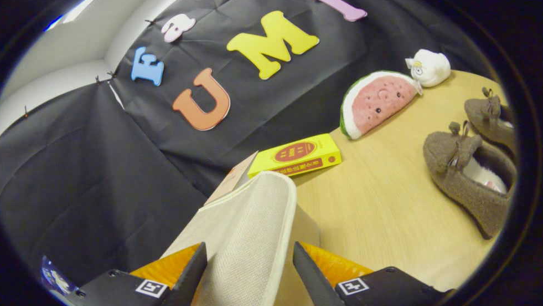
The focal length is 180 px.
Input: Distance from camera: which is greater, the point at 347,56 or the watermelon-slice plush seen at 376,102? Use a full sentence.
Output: Of the two, the point at 347,56 and the watermelon-slice plush seen at 376,102, the farther is the point at 347,56.
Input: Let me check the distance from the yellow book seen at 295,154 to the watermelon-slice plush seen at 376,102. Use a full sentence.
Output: A string stretched from the yellow book seen at 295,154 to the watermelon-slice plush seen at 376,102 would measure 0.302 m.
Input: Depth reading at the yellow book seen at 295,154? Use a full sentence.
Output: The z-distance from the camera to the yellow book seen at 295,154 is 0.511 m.
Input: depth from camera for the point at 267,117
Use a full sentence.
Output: The z-distance from the camera to the point at 267,117 is 0.834 m.
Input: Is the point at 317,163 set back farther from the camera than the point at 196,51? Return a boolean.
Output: False
